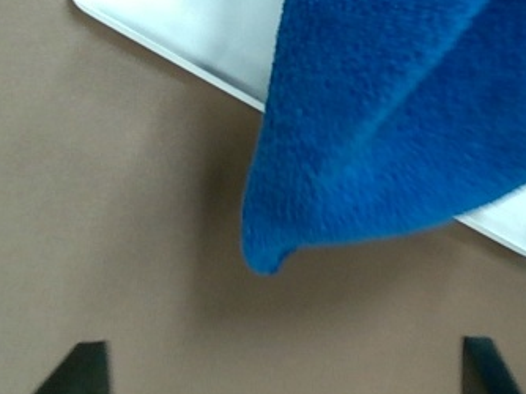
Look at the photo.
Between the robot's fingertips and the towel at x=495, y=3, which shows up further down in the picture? The robot's fingertips are further down in the picture.
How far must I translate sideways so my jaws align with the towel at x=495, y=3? 4.9 centimetres to the right, more or less.
